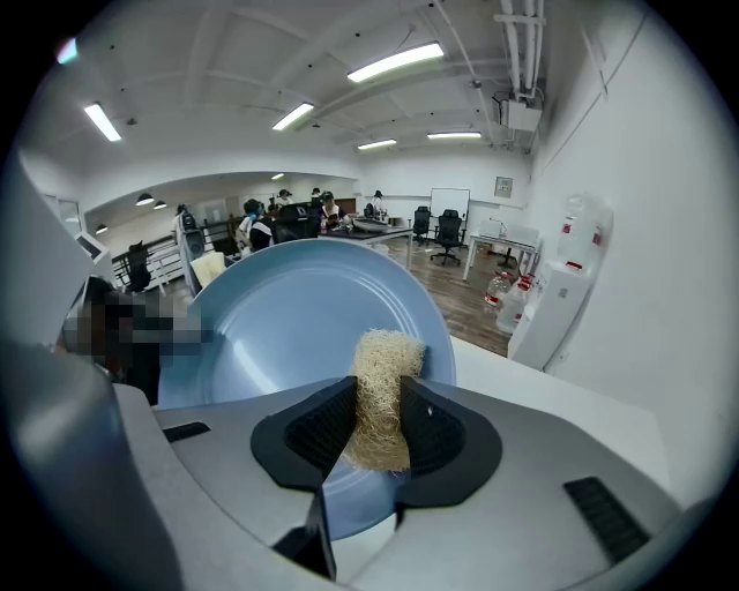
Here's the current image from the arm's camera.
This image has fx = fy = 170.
Depth estimate for the sponge, please. Answer in m. Not visible? Then just say missing.

0.10 m

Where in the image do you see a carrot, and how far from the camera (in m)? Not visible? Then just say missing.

missing

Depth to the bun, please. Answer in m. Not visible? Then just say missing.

missing

